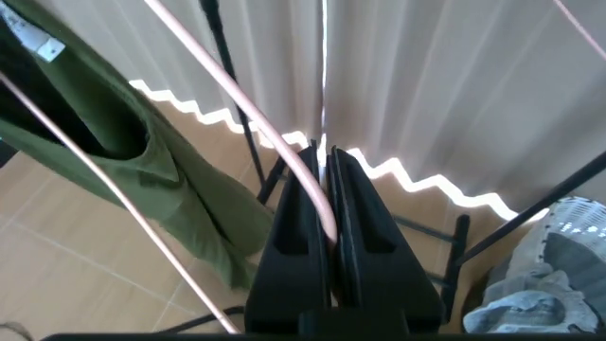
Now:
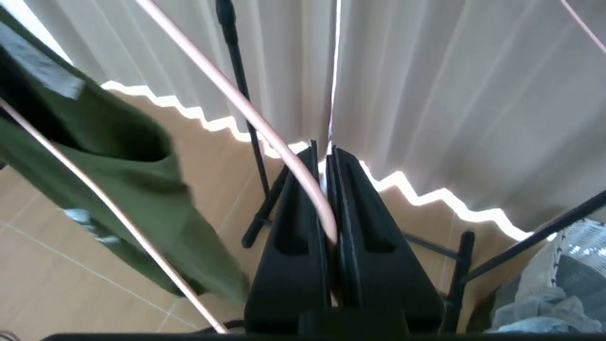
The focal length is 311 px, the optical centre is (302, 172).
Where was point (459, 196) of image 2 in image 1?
[454, 182]
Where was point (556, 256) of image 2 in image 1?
[544, 233]
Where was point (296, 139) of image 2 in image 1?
[291, 129]
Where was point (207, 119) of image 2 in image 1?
[202, 113]
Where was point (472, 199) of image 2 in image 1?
[466, 184]
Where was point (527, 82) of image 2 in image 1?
[515, 63]
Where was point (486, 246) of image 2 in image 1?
[481, 229]
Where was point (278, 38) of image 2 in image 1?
[267, 27]
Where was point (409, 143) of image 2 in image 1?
[402, 129]
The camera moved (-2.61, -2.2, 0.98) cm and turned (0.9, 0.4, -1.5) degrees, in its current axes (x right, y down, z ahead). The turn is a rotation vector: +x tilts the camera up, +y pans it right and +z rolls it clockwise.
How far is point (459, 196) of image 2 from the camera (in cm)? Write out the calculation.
Match in image 1: (454, 182)
Lens distortion: small
With the camera's turn undone = (454, 182) rotated by (-0.9, -0.4, 1.5) degrees = (451, 191)
Parallax in x = 451 - 459 = -8 px, too small to triangulate
Estimated depth ≈ 113.4 cm
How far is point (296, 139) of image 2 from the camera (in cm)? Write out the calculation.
Match in image 1: (291, 129)
Lens distortion: small
With the camera's turn undone = (291, 129) rotated by (-0.9, -0.4, 1.5) degrees = (290, 134)
Parallax in x = 290 - 296 = -6 px, too small to triangulate
Estimated depth ≈ 118.1 cm
